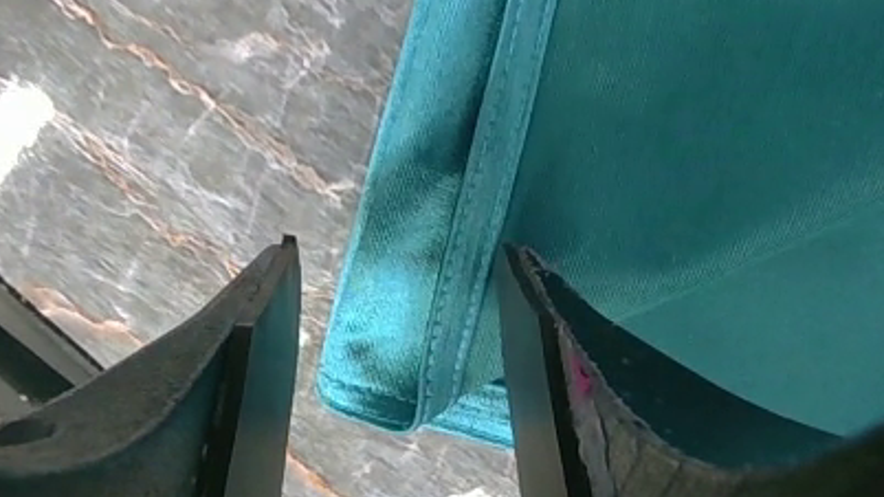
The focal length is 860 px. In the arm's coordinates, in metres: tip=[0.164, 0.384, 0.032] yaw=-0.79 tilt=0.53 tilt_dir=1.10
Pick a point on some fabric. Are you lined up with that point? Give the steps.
Fabric: at (761, 40)
Going straight down, the gripper lands at: (408, 242)
Offset right in the image ≈ 0.058 m
Offset up in the image ≈ 0.038 m
Image right, in the arm's axes = (cos(yaw), sin(yaw)) = (cos(-0.79), sin(-0.79)) = (0.704, -0.710)
Image up, in the arm's axes = (-sin(yaw), cos(yaw)) = (0.710, 0.704)
Move = offset right × image right + offset up × image up = 0.058 × (0.704, -0.710) + 0.038 × (0.710, 0.704) = (0.068, -0.014) m
Goal = tip + move = (0.164, 0.384) + (0.068, -0.014) = (0.232, 0.370) m
Length of the move = √(0.068² + (-0.014)²) = 0.069 m
Lined up (within 0.02 m)? 0.069 ≥ 0.02, so no
